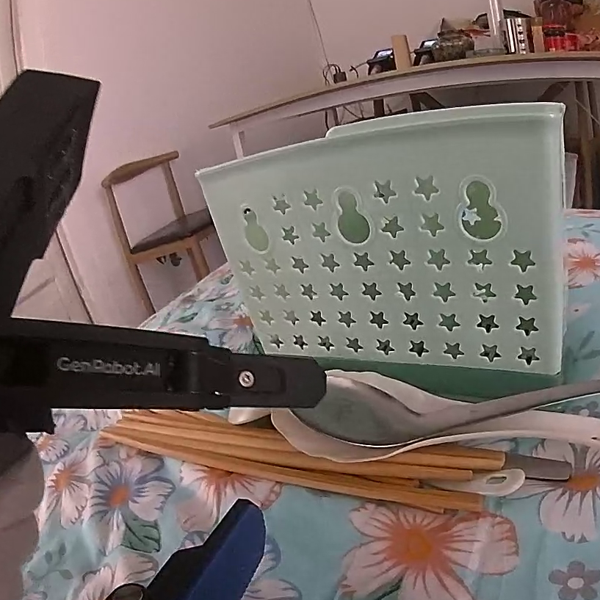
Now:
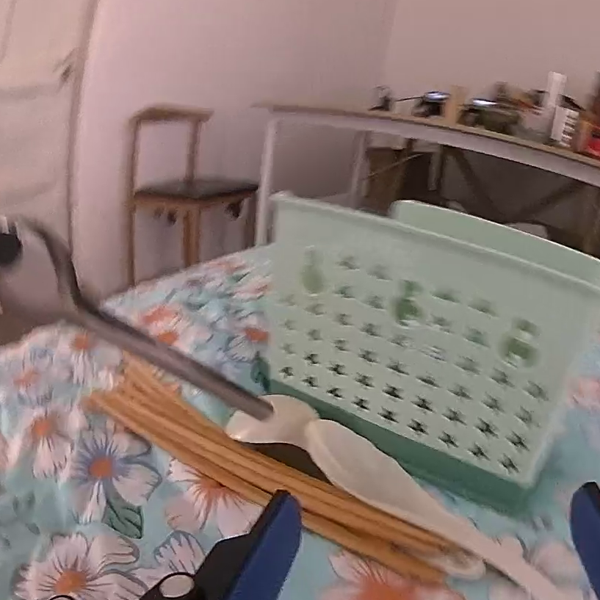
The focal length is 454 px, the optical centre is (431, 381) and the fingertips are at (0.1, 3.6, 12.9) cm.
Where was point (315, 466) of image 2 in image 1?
[319, 424]
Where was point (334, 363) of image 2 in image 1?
[312, 313]
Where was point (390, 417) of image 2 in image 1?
[387, 347]
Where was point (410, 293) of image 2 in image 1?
[350, 206]
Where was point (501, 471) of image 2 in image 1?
[522, 366]
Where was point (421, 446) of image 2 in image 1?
[428, 368]
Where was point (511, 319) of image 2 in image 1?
[459, 188]
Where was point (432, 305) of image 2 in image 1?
[376, 208]
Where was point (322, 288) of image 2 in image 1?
[269, 241]
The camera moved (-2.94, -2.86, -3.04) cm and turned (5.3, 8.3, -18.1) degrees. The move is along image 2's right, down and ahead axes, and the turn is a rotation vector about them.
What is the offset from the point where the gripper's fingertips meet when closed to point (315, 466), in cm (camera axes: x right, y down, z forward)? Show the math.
Match in image 1: (319, 424)
Lens distortion: small
Without the rotation = (319, 424) rotated by (-5.3, -8.3, 18.1) degrees = (230, 419)
Parallax in x = 230 - 315 = -85 px
Pixels from centre = 230 - 431 = -201 px
Depth = (focal length * move right - pixels from centre * move ahead) / parallax = (454 * (-2.94) - (-201) * (-3.04)) / (-85) = (-1334.76 - 611.04) / (-85) = -1945.8 / (-85) = 22.9 cm
Right of the camera ~ -6.0 cm
Down from the camera ~ 4.4 cm
From the fingertips = (right, down, depth) - fingertips = (-6.0, 4.4, 22.9) - (0.1, 3.6, 12.9) = (-6.1, 0.8, 10.0) cm
Would the fingertips close on that exact spot? no
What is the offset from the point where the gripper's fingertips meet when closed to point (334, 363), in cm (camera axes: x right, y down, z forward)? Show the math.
Match in image 1: (312, 313)
Lens distortion: small
Without the rotation = (312, 313) rotated by (-5.3, -8.3, 18.1) degrees = (264, 308)
Parallax in x = 264 - 334 = -70 px
Pixels from centre = 264 - 431 = -167 px
Depth = (focal length * move right - pixels from centre * move ahead) / parallax = (454 * (-2.94) - (-167) * (-3.04)) / (-70) = (-1334.76 - 507.68) / (-70) = -1842.44 / (-70) = 26.3 cm
Right of the camera = (x - centre x) * depth / focal length = (334 - 431) * 26.3 / 454 = -5.6 cm
Down from the camera = (y - centre y) * depth / focal length = (363 - 381) * 26.3 / 454 = -1.0 cm
From the fingertips = (right, down, depth) - fingertips = (-5.6, -1.0, 26.3) - (0.1, 3.6, 12.9) = (-5.7, -4.6, 13.4) cm
Would the fingertips close on that exact spot? no
